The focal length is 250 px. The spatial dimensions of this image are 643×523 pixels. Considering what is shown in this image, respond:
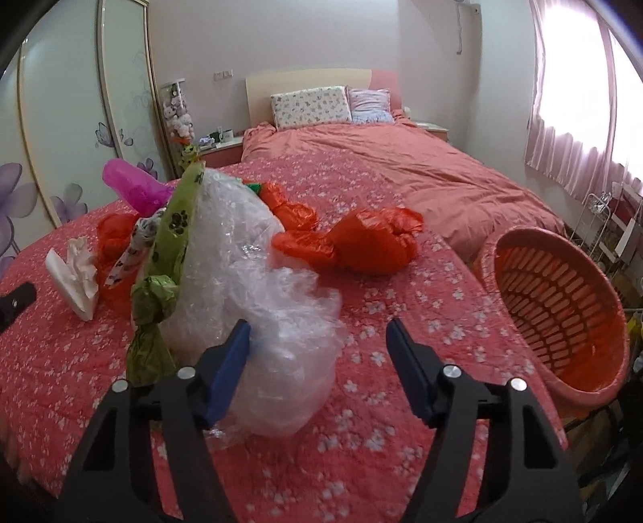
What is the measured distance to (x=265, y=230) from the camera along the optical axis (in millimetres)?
190

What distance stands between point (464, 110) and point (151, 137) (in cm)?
343.3

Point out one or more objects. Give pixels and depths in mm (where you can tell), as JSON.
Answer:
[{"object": "orange basket", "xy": [559, 306]}, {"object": "bed", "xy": [402, 169], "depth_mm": 1068}]

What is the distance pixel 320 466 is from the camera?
0.100 m

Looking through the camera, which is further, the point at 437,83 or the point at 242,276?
the point at 437,83

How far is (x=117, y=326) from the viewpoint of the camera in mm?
169

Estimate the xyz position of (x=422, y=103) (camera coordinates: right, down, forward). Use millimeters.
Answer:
(1134, -1774, 2156)

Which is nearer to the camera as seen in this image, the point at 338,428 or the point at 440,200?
the point at 338,428

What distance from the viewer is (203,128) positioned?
191.6 cm

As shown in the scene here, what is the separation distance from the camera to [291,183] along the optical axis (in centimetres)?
35.9

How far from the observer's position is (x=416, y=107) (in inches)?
85.93

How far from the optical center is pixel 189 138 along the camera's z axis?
5.964ft

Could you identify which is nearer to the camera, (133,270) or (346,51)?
(133,270)

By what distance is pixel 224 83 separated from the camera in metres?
1.693

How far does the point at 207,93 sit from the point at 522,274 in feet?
8.282

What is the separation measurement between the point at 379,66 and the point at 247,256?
8.745 ft

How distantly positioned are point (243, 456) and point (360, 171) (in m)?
0.397

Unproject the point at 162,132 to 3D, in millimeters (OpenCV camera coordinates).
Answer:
(-1499, -1246, 1748)
